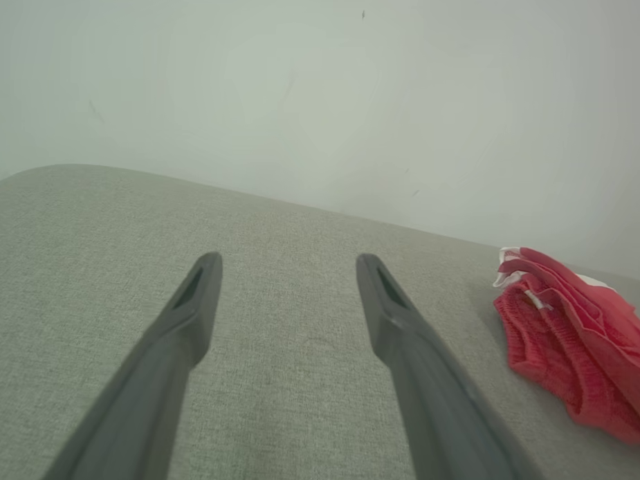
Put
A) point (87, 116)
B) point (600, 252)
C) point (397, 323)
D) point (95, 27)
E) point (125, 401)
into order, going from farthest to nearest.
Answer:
point (600, 252), point (87, 116), point (95, 27), point (397, 323), point (125, 401)

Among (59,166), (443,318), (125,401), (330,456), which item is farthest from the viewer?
(59,166)

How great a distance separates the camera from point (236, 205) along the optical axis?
389mm

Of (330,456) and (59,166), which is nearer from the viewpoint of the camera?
(330,456)

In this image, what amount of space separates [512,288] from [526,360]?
58 millimetres

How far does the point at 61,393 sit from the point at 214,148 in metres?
0.491

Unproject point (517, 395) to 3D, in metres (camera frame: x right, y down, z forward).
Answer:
(0.141, 0.111, 0.247)

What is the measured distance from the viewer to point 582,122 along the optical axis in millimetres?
611

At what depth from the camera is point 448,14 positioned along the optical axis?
1.704ft

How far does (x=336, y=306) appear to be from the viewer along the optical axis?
0.272 m

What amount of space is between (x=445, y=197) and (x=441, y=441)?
643mm

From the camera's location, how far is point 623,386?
22.2 centimetres

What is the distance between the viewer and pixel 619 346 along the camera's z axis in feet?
0.778

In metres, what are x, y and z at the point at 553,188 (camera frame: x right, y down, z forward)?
(0.429, -0.095, 0.665)

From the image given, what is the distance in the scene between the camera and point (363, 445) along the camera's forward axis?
0.186m

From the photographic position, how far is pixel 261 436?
174 millimetres

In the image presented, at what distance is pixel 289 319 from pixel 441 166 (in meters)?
0.488

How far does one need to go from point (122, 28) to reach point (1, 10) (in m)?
0.197

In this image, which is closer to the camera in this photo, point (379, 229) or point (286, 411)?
point (286, 411)

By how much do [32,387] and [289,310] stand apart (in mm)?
167

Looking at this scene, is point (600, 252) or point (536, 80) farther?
point (600, 252)

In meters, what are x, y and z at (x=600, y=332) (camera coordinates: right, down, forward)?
(0.187, 0.062, 0.237)

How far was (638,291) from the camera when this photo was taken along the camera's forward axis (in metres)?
0.494
